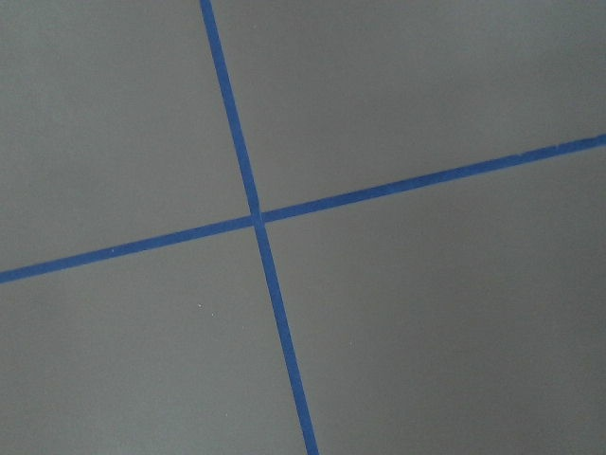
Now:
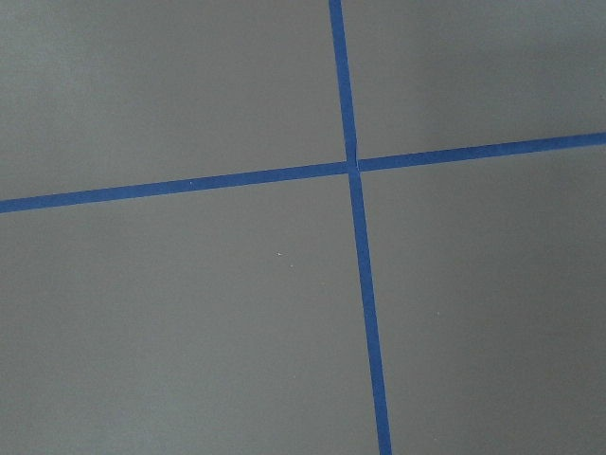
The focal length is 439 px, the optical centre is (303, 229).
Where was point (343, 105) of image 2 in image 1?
[242, 165]
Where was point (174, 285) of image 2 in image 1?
[108, 345]
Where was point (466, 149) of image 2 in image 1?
[358, 192]
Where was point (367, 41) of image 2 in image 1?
[257, 104]
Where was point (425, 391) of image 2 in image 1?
[346, 416]
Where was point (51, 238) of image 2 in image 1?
out of view
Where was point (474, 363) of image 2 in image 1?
[388, 385]
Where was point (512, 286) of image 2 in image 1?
[414, 312]
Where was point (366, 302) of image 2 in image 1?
[284, 341]
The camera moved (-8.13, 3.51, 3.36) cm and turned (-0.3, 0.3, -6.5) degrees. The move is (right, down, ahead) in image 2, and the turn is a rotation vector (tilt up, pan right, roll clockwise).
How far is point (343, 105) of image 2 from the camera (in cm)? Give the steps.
Match in image 1: (242, 165)
Lens distortion: small
Without the rotation = (242, 165) rotated by (0.3, -0.3, 6.5) degrees = (247, 156)
Parallax in x = 247 − 343 = -96 px
Pixels from centre = 247 − 303 = -56 px
Depth = (focal length × move right − pixels from centre × move ahead) / parallax = (439 × (-8.13) − (-56) × 3.36) / (-96) = (-3569.07 − (-188.16)) / (-96) = -3380.91 / (-96) = 35.2 cm
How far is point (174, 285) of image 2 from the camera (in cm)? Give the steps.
Match in image 1: (108, 345)
Lens distortion: small
Without the rotation = (108, 345) rotated by (0.3, -0.3, 6.5) degrees = (94, 320)
Parallax in x = 94 − 174 = -80 px
Pixels from centre = 94 − 303 = -209 px
Depth = (focal length × move right − pixels from centre × move ahead) / parallax = (439 × (-8.13) − (-209) × 3.36) / (-80) = (-3569.07 − (-702.24)) / (-80) = -2866.83 / (-80) = 35.8 cm
